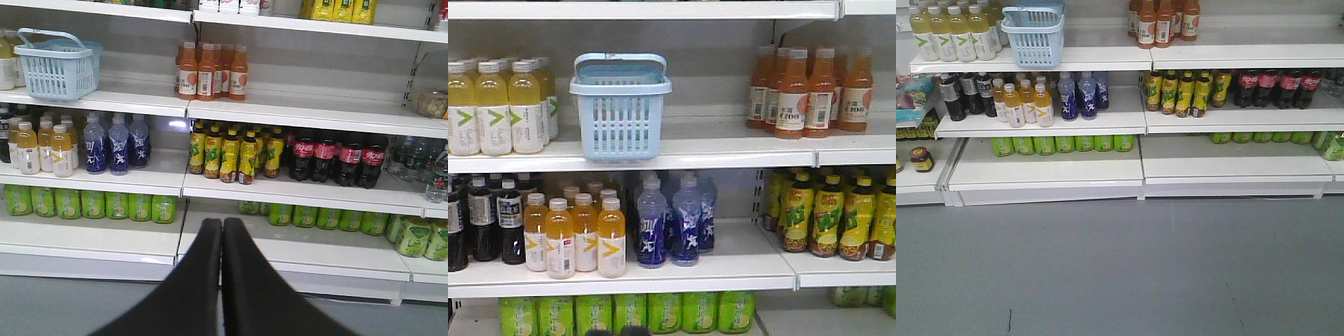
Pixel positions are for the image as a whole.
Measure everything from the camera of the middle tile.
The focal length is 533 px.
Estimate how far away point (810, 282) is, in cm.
126.3
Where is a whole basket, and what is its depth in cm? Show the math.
Location: (620, 129)
Endpoints: (577, 107), (662, 107)
Size in the image = 662 - 577 = 85 px
True size: about 16.5 cm
Distance = focal length * true size / size in the image = 533 * 16.5 / 85 = 103.5 cm
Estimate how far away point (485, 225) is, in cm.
130.3
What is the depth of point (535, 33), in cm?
135.9
